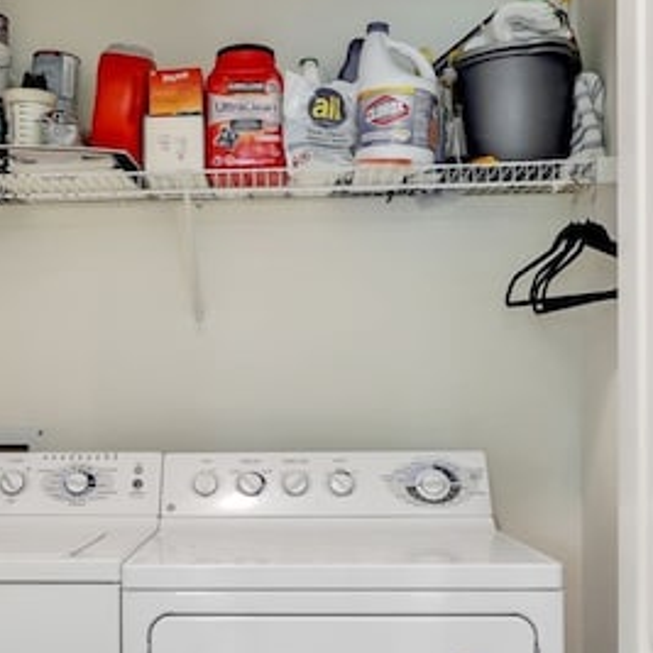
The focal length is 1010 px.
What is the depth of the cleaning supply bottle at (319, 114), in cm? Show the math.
Edges: (313, 58), (312, 186)
Actual size ~ 27.0 cm
Apparent size = sqrt((313 - 312)**2 + (186 - 58)**2) = 128 px
Distance from the camera = focal length * actual size / apparent size = 1010 * 27.0 / 128 = 213.0 cm
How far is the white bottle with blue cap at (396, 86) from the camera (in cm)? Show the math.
Edges: (384, 22), (383, 165)
Actual size ~ 29.4 cm
Apparent size = sqrt((384 - 383)**2 + (165 - 22)**2) = 143 px
Distance from the camera = focal length * actual size / apparent size = 1010 * 29.4 / 143 = 207.7 cm
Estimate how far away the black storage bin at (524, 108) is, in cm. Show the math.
Edges: (453, 101), (574, 101)
Actual size ~ 25.1 cm
Apparent size = 574 - 453 = 121 px
Distance from the camera = focal length * actual size / apparent size = 1010 * 25.1 / 121 = 209.5 cm
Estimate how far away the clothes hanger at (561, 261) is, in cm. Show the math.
Edges: (504, 292), (618, 292)
Actual size ~ 24.7 cm
Apparent size = 618 - 504 = 114 px
Distance from the camera = focal length * actual size / apparent size = 1010 * 24.7 / 114 = 218.8 cm
